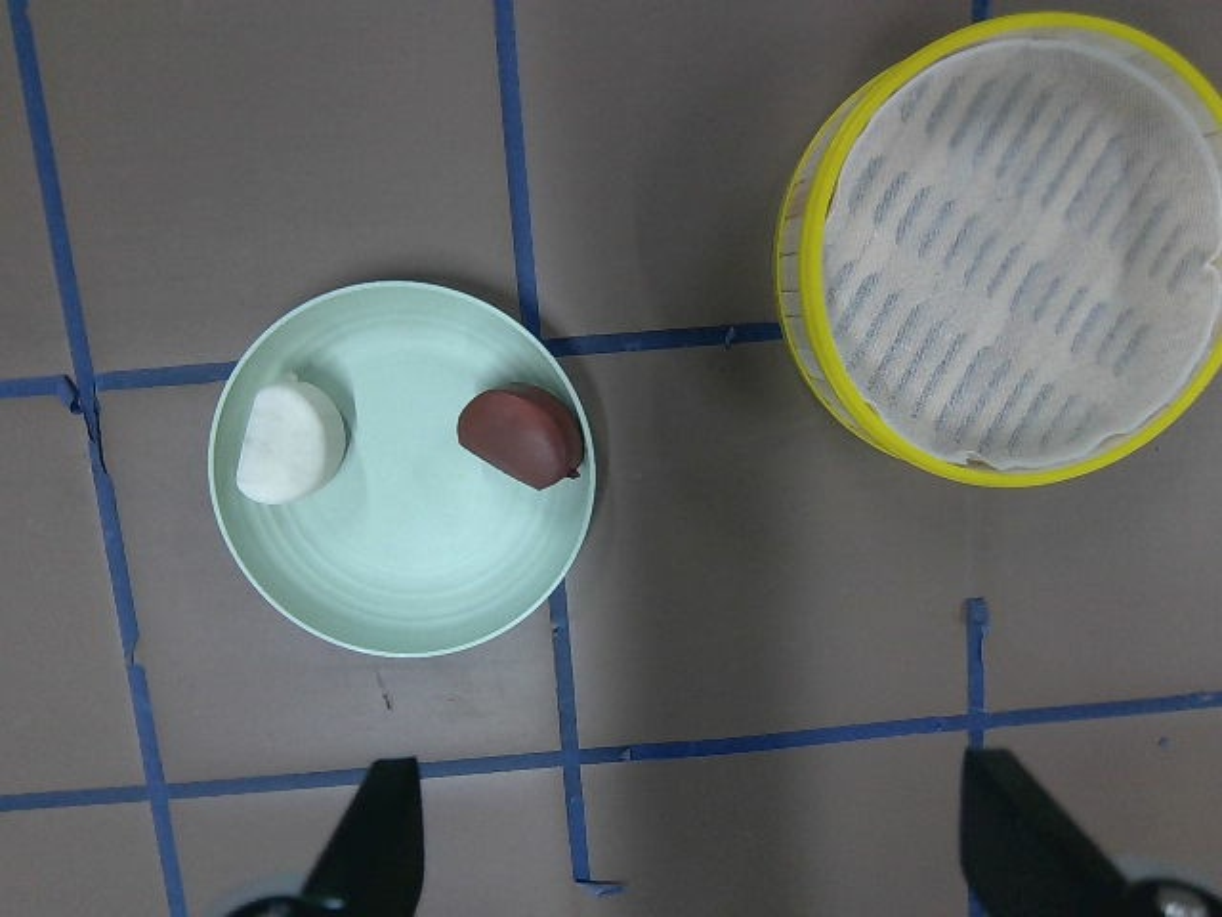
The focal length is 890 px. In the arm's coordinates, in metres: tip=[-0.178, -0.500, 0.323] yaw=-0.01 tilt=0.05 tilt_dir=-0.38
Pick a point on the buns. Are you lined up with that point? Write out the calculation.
Buns: at (520, 432)
Going straight down, the gripper lands at: (617, 487)
Offset right in the picture ≈ -0.049 m
Offset up in the picture ≈ 0.037 m
Picture right, in the arm's axes = (cos(yaw), sin(yaw)) = (cos(-0.01), sin(-0.01)) = (1.000, -0.010)
Picture up, in the arm's axes = (-sin(yaw), cos(yaw)) = (0.010, 1.000)
Move = offset right * picture right + offset up * picture up = -0.049 * (1.000, -0.010) + 0.037 * (0.010, 1.000) = (-0.049, 0.037) m
Goal = tip + move = (-0.178, -0.500) + (-0.049, 0.037) = (-0.227, -0.463) m
Distance to move = sqrt((-0.049)^2 + 0.037^2) = 0.061 m
Lined up (within 0.02 m)? 0.061 >= 0.02, so no
